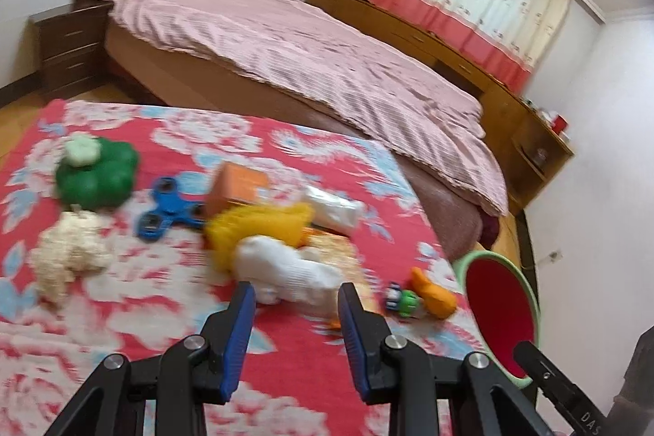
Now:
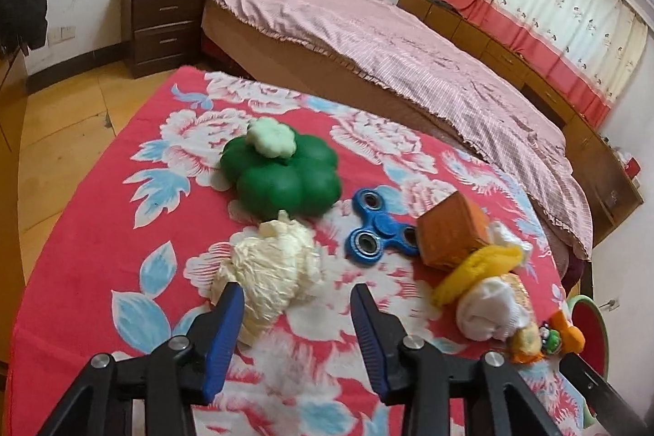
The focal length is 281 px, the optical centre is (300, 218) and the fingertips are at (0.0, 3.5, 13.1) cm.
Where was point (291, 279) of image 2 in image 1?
[63, 250]
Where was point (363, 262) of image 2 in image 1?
[147, 238]
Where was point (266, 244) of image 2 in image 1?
[52, 227]
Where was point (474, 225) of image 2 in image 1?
[227, 189]
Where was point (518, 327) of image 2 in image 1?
[324, 288]
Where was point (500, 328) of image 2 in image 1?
[282, 289]
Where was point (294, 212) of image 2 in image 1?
[96, 206]
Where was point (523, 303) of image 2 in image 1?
[340, 263]
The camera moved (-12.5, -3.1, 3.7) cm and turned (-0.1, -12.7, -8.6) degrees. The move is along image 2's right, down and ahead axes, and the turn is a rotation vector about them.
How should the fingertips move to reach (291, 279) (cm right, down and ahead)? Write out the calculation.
In image 1: (63, 250)
Lens distortion: too large to triangulate
Estimated depth ~ 13.6 cm
Right of the camera = (x - centre x) * depth / focal length = (291 - 300) * 13.6 / 281 = -0.4 cm
Down from the camera = (y - centre y) * depth / focal length = (279 - 218) * 13.6 / 281 = 3.0 cm
From the fingertips = (right, down, depth) - fingertips = (-0.4, 3.0, 13.6) - (0.0, 3.5, 13.1) = (-0.4, -0.5, 0.5) cm
Would closing now pinch that exact spot? maybe
